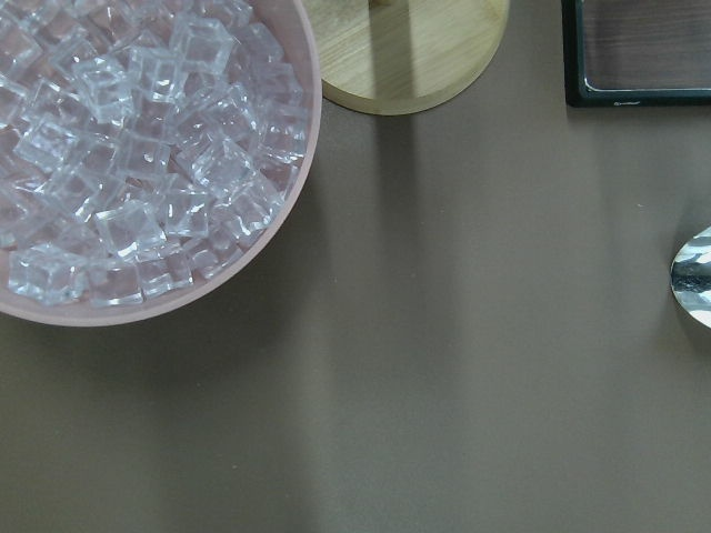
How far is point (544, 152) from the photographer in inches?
12.91

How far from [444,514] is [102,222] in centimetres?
26.0

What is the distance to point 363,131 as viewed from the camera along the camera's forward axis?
32.5 centimetres

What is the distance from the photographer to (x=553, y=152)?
1.077ft

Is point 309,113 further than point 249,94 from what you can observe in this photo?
No

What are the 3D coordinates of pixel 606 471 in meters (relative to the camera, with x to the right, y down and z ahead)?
(0.156, 0.130, 0.322)

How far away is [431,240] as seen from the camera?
0.324 m

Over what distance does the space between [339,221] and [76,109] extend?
0.157 meters

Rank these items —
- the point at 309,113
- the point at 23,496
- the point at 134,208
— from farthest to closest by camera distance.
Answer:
the point at 23,496 → the point at 134,208 → the point at 309,113

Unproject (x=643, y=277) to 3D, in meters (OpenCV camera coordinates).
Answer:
(0.183, 0.008, 0.327)

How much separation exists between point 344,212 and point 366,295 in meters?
0.054

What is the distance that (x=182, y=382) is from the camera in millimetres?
316

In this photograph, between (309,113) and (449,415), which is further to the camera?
(449,415)

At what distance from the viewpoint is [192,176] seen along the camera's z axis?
0.261 metres

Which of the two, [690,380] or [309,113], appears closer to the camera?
[309,113]

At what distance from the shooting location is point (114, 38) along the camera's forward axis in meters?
0.278

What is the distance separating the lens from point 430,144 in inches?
12.84

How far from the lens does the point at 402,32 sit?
1.038ft

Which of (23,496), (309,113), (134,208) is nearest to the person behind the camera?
(309,113)

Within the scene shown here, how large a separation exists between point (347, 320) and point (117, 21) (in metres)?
0.212

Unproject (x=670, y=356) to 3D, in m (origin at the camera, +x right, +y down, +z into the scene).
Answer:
(0.199, 0.059, 0.325)

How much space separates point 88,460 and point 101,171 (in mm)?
176

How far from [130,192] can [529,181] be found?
0.238 m
